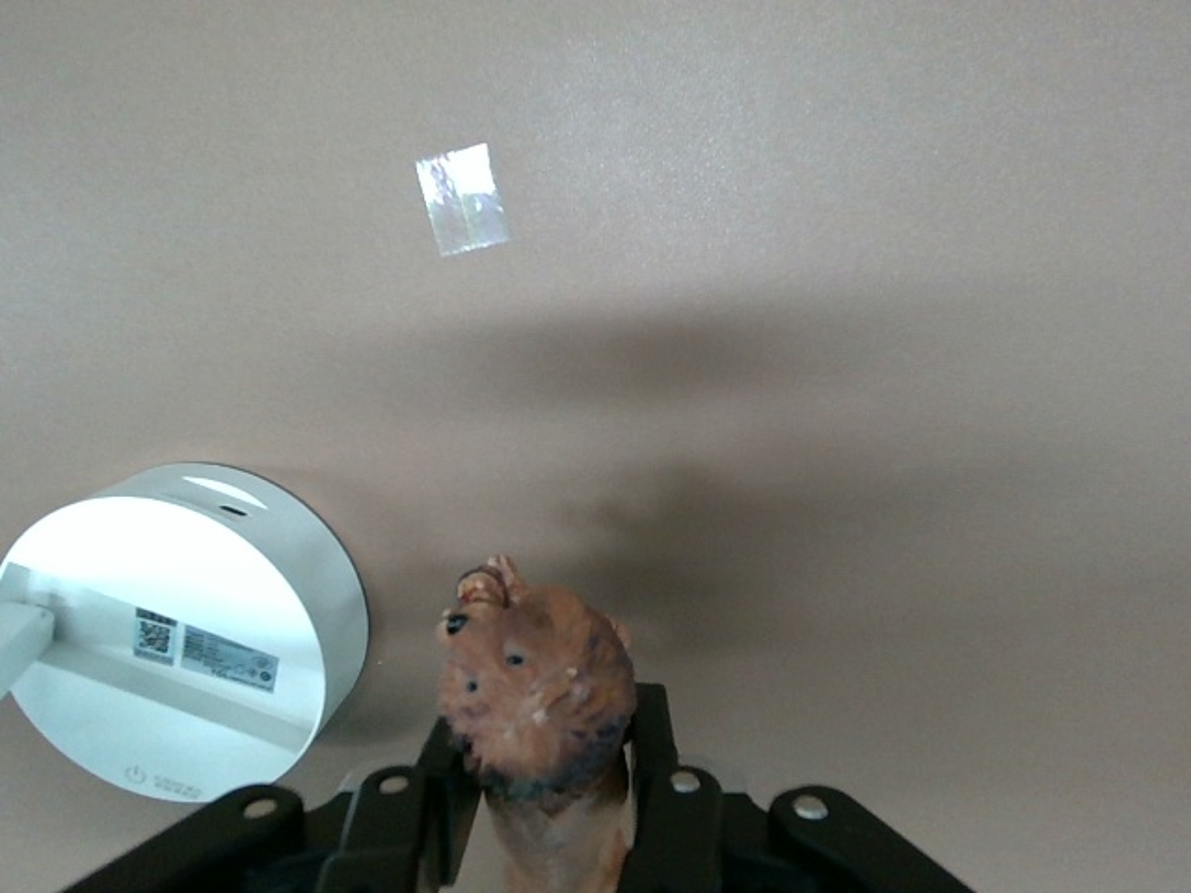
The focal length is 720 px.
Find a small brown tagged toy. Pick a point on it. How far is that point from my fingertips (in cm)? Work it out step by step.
Where the fingertips would meet: pixel (556, 727), depth: about 16.4 cm
Small brown tagged toy: pixel (535, 689), depth: about 12.1 cm
Ahead = object depth - fingertip depth = 12.1 - 16.4 = -4.3 cm
Right of the fingertips: about -0.1 cm
Down from the fingertips: about -2.3 cm
Distance = sqrt(ahead^2 + right^2 + down^2) = sqrt((-4.3)^2 + (-0.1)^2 + (-2.3)^2) = 4.9 cm
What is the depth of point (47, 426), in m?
0.257
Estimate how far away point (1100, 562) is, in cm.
24.2
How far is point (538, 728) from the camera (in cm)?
11.9
